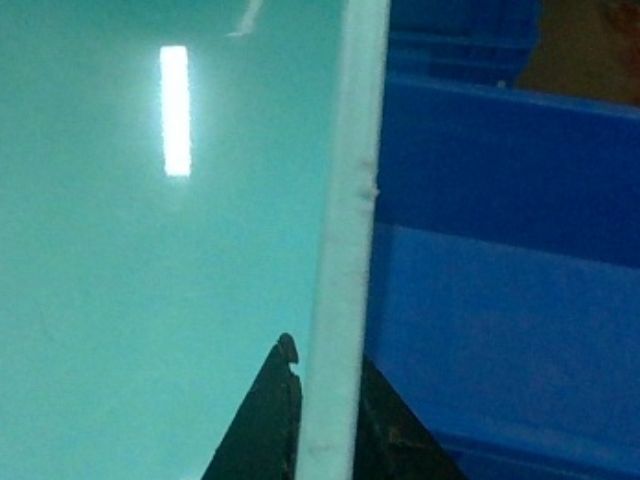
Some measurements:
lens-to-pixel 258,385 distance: 3.4 inches
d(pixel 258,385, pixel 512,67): 30.0 inches
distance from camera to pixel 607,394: 25.5 inches
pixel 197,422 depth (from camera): 5.9 inches
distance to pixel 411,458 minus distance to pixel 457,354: -23.0 inches
